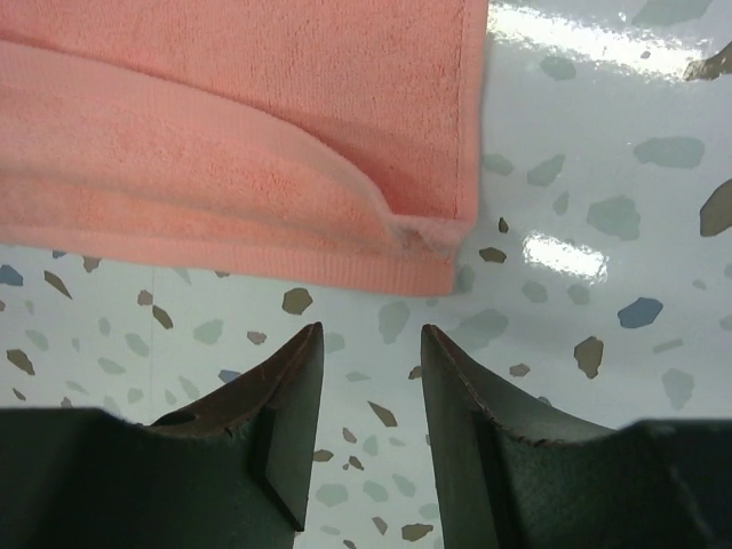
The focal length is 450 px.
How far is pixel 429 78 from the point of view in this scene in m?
0.156

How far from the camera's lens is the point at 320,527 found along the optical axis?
26.2 centimetres

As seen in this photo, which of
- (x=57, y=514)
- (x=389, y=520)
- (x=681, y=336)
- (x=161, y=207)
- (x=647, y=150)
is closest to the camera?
(x=57, y=514)

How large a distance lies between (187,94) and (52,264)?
0.126 meters

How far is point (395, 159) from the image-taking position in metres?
0.168

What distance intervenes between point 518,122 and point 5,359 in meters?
0.309

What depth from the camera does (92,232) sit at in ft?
0.695

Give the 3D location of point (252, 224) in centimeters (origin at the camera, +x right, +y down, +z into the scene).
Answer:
(-5.2, -2.4, 18.9)

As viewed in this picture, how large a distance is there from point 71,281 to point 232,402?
7.78 inches

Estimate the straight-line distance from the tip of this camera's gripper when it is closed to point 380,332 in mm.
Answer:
52

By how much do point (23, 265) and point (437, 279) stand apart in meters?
0.215

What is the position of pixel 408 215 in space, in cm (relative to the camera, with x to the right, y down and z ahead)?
(1.3, -2.5, 17.0)

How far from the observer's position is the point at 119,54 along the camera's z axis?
0.176 meters

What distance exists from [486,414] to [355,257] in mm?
117

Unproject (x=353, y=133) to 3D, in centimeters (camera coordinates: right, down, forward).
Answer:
(-0.8, -5.5, 16.8)

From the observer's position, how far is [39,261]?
0.750 feet

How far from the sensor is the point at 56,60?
18.0 centimetres

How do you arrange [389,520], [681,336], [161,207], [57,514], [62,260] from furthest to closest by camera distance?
[389,520]
[62,260]
[161,207]
[681,336]
[57,514]

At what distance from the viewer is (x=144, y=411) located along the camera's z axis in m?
0.255

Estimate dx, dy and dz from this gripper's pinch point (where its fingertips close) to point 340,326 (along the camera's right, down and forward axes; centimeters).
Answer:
(-1.4, 0.3, 5.5)

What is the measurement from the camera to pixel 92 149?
0.186 m

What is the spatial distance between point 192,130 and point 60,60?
0.066 m

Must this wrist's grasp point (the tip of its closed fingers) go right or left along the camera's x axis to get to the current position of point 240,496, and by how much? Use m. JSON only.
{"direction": "left", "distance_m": 0.017}

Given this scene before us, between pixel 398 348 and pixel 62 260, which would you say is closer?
pixel 398 348

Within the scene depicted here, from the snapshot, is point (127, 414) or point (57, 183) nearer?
point (57, 183)

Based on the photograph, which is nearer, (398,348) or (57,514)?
(57,514)

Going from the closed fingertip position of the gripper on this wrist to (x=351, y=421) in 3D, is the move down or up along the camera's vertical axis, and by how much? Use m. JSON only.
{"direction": "down", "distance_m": 0.052}
